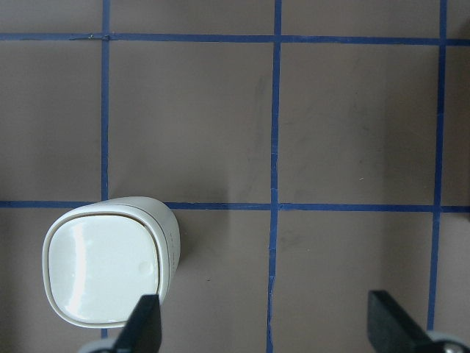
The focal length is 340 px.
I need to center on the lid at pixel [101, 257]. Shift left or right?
left
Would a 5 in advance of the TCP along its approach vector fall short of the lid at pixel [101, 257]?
yes
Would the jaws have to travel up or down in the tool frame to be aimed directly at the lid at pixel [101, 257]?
down
